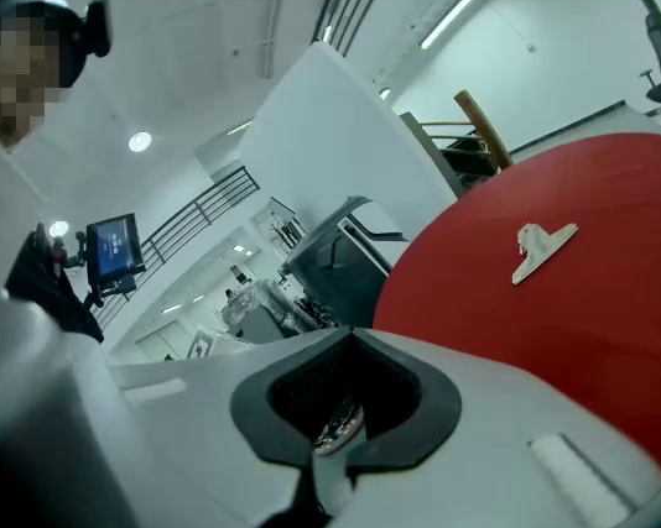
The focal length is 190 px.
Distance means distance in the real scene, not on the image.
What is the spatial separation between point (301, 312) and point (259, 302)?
423mm

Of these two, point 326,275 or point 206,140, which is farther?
point 206,140

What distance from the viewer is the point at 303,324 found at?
171.3cm

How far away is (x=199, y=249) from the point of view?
369.3 cm

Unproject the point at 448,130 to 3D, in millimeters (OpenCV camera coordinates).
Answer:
(1788, -2026, 2065)

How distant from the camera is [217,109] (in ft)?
11.384

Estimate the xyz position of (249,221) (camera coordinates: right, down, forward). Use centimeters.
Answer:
(-183.4, -90.6, 399.7)

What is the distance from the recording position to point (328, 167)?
150.5 centimetres

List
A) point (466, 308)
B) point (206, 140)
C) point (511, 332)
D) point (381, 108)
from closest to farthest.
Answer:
point (511, 332)
point (466, 308)
point (381, 108)
point (206, 140)

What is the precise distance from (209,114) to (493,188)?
229.44 inches

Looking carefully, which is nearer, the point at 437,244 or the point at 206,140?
the point at 437,244

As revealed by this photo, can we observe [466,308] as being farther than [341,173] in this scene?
No

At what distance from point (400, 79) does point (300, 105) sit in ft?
8.879

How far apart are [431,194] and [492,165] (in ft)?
5.315

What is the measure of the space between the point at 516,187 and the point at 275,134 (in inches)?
86.38

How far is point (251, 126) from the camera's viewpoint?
6.652 ft

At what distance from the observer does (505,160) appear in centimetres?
135.7

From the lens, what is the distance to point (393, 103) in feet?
8.871

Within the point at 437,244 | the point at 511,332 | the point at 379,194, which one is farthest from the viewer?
the point at 379,194

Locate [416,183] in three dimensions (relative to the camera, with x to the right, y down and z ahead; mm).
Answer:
(526, -490, 998)

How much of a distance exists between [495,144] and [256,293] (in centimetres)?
289.4

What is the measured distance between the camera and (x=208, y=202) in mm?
3799

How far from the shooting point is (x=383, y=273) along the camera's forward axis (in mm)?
996
